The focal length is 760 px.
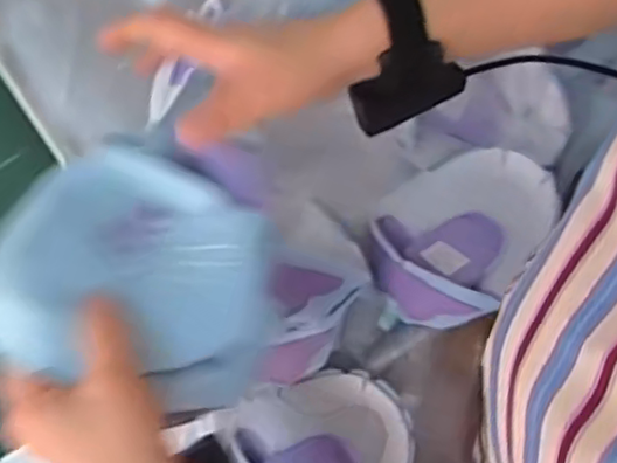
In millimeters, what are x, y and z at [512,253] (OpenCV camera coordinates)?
(165, 17, 618)

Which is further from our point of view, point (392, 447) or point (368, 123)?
point (392, 447)

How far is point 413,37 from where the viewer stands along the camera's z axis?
0.421 meters

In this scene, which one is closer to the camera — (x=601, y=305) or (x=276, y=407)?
(x=601, y=305)

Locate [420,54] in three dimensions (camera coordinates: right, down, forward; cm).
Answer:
(6.2, -9.9, 42.7)

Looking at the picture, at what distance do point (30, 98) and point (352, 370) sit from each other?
40.2 cm

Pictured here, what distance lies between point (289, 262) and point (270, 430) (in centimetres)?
15.9

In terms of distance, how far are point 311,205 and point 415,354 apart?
157mm

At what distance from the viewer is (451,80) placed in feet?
1.548

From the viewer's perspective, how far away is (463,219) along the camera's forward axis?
0.659 metres

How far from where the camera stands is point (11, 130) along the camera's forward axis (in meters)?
0.745

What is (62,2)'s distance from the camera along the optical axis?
77.7cm

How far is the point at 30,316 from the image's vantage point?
0.383 m

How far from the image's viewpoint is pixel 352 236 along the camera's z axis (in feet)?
2.111

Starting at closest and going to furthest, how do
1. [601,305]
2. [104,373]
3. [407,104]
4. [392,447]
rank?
[601,305], [104,373], [407,104], [392,447]

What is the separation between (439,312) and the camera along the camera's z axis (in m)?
0.610

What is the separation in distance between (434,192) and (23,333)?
1.313 ft

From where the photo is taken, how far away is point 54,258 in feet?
1.315

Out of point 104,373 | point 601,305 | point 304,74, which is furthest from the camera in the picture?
point 304,74

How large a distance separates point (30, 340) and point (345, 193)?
356 mm

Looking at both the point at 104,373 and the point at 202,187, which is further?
the point at 202,187

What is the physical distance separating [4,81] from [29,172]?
0.318 feet

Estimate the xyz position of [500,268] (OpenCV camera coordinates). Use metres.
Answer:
(0.155, 0.030, 0.616)
